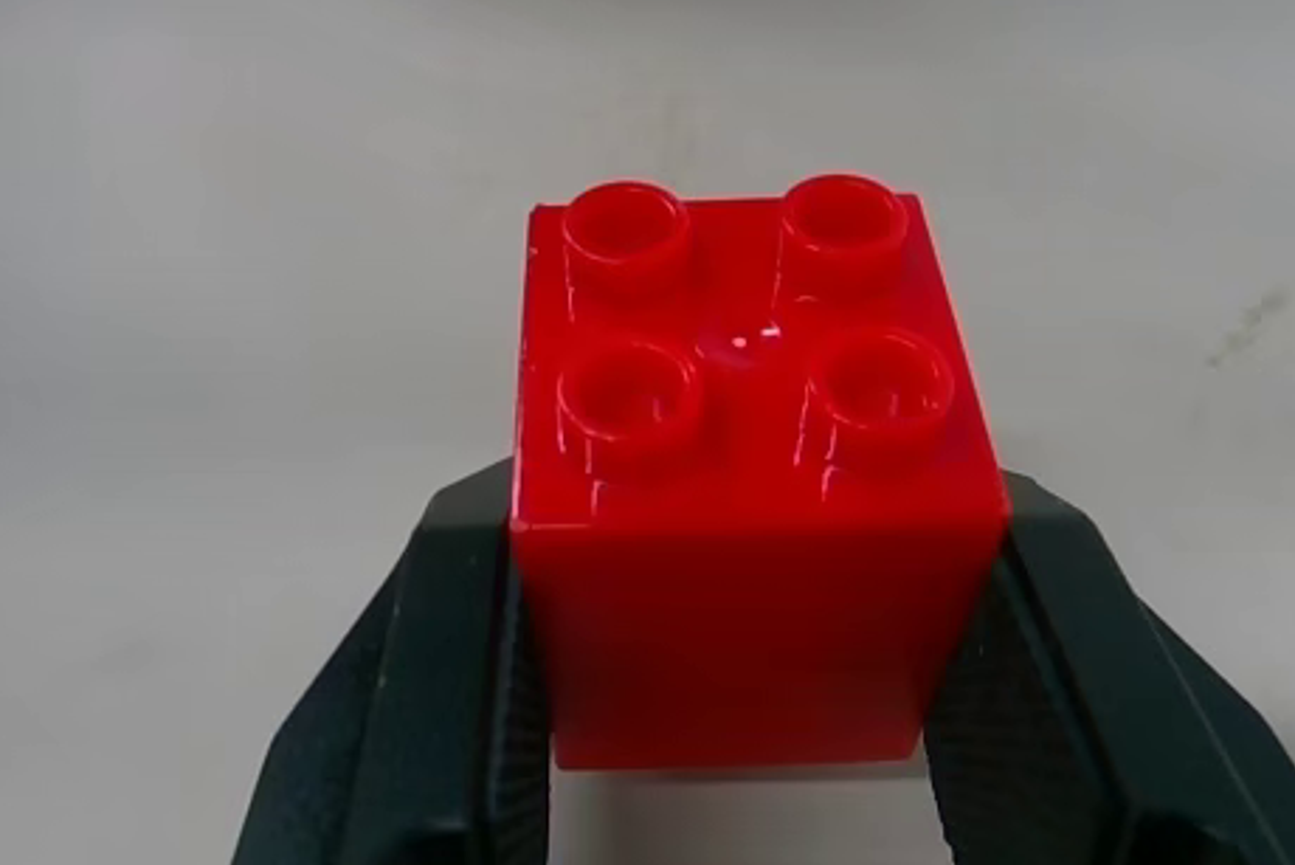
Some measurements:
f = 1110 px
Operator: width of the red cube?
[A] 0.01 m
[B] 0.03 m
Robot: [B]
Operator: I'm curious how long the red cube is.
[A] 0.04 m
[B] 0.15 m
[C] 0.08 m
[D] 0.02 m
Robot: [A]
